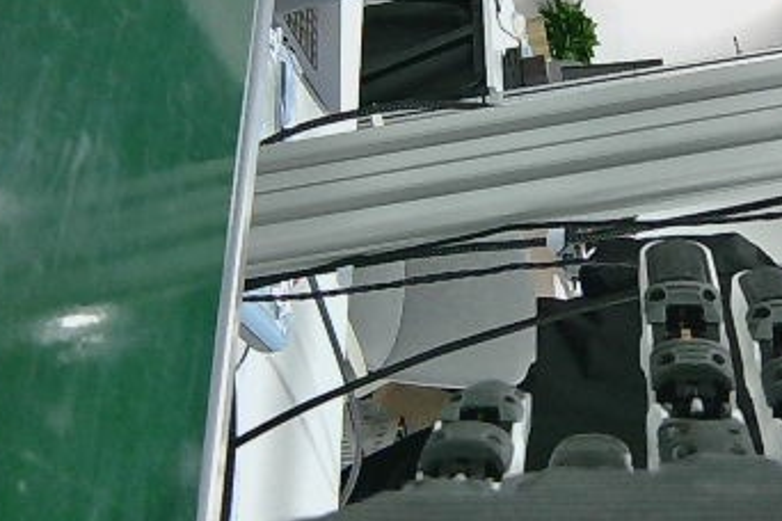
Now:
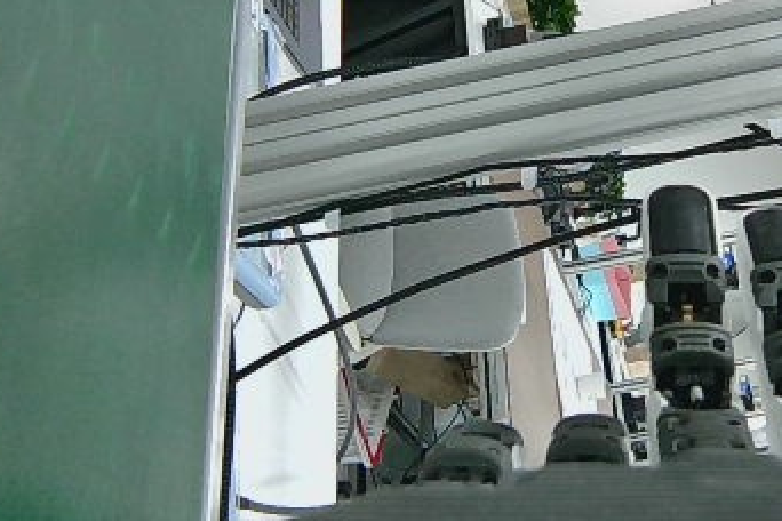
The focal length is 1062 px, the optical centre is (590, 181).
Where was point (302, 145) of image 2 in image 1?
[316, 196]
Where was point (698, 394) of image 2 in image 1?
moved
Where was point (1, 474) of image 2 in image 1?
out of view
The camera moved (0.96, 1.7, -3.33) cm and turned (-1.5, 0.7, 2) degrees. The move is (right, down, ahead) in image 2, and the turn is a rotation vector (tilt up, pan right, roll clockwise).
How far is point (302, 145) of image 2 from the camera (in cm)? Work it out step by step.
Match in image 1: (316, 196)
Lens distortion: small
With the camera's turn undone = (316, 196) rotated by (1.5, -0.7, -2) degrees = (302, 178)
Disparity in y = 178 − 145 = 33 px
Pixels from centre = 178 − 181 = -3 px
Depth = (focal length × move down − pixels from centre × move ahead) ÷ disparity = (1062 × 1.7 − (-3) × (-3.33)) ÷ 33 = (1805.4 − 9.99) ÷ 33 = 1795.41 ÷ 33 = 54.4 cm
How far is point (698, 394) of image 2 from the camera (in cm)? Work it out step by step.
Match in image 1: it moved, so can't triangulate
Depth ≈ 21.0 cm
